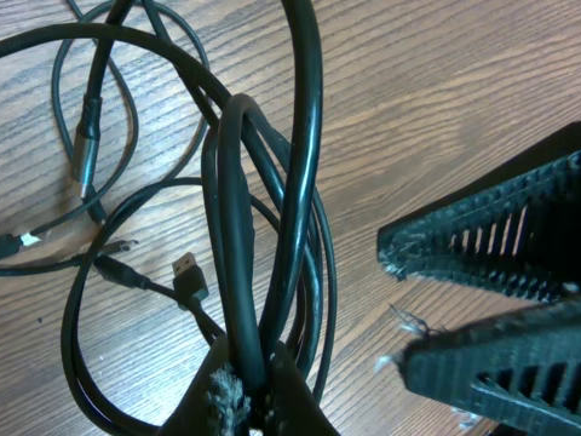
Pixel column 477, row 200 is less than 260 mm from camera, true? Yes.
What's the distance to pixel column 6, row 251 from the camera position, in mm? About 222 mm.
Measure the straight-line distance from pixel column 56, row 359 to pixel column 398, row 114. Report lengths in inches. About 12.8 in.
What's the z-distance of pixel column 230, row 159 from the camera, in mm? About 64 mm.
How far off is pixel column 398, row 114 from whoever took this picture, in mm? About 353 mm.
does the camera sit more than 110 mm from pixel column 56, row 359 Yes.
